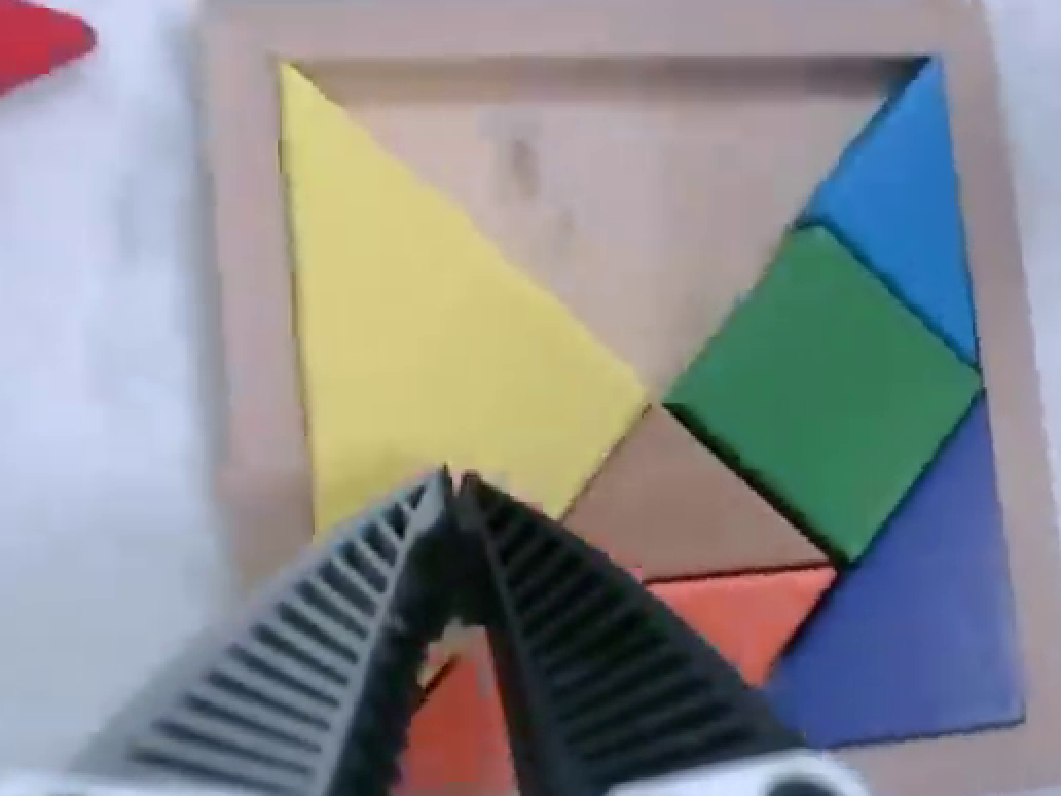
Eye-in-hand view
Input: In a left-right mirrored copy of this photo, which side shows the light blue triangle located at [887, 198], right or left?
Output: left
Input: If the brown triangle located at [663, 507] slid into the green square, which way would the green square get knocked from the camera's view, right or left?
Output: right
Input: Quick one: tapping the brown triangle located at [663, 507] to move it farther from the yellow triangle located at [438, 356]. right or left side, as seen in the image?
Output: left
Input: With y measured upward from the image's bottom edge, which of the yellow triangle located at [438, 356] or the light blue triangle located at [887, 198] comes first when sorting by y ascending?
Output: the yellow triangle
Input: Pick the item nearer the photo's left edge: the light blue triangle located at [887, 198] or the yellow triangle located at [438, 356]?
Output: the yellow triangle
